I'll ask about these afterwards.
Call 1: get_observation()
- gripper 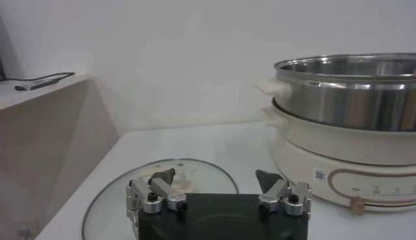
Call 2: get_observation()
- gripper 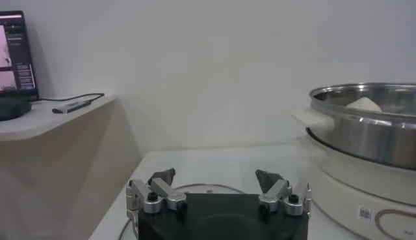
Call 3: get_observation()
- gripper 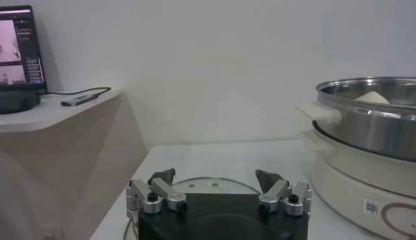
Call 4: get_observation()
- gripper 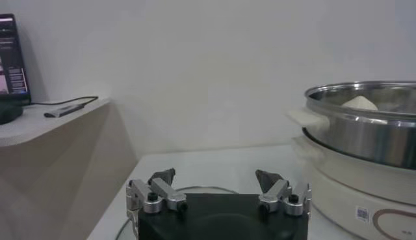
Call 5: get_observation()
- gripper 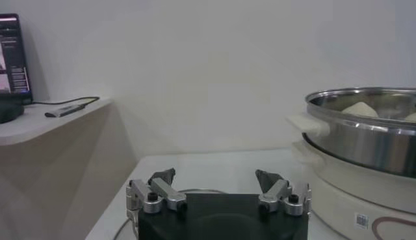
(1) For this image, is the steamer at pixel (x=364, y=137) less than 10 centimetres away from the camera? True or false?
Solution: False.
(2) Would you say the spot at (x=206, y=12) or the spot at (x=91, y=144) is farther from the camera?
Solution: In this photo, of the spot at (x=206, y=12) and the spot at (x=91, y=144), the more distant one is the spot at (x=91, y=144).
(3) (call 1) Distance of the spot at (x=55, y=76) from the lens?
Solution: From the lens, the spot at (x=55, y=76) is about 60.4 centimetres away.
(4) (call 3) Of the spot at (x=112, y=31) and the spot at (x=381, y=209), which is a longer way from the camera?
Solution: As for the spot at (x=112, y=31) and the spot at (x=381, y=209), the farther away is the spot at (x=112, y=31).
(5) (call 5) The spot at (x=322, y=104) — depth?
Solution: The picture puts the spot at (x=322, y=104) at a depth of 47.0 centimetres.
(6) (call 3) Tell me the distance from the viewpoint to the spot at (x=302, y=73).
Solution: Relative to the camera, the spot at (x=302, y=73) sits at a depth of 65.4 centimetres.
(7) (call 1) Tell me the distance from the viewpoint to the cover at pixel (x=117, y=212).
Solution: The distance between the camera and the cover at pixel (x=117, y=212) comes out to 39.5 centimetres.
